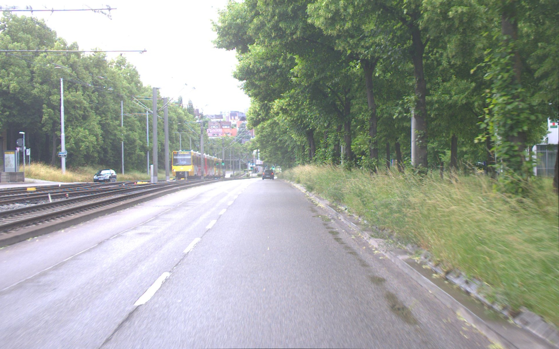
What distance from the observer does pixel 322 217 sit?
84.6 feet

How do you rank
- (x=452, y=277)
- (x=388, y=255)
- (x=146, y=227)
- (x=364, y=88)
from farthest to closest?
1. (x=364, y=88)
2. (x=146, y=227)
3. (x=388, y=255)
4. (x=452, y=277)

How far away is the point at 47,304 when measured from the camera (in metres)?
10.2

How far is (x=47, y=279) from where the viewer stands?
12.3 metres

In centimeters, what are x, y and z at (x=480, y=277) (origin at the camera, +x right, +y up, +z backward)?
(223, -116, -1096)

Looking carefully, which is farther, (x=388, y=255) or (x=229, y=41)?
(x=229, y=41)

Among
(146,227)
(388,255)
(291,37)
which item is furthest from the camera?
(291,37)

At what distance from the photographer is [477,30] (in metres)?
21.5

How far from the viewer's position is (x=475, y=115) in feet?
165

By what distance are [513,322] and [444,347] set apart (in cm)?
109

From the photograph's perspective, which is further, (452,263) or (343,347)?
(452,263)

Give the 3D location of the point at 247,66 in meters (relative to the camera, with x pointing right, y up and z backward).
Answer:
(-1.27, 4.43, -42.50)

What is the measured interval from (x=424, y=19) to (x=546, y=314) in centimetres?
1645

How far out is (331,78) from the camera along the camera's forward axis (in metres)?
37.7

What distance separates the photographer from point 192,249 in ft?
53.6

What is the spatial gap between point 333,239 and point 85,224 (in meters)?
6.29

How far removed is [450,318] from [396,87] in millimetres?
27894

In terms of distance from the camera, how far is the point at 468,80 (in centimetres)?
3574

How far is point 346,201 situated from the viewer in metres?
30.3

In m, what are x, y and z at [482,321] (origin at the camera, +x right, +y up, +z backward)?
(1.87, -1.37, -9.10)

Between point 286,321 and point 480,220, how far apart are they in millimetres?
3252

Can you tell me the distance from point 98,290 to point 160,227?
10.3 meters

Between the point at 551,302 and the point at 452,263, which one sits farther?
the point at 452,263
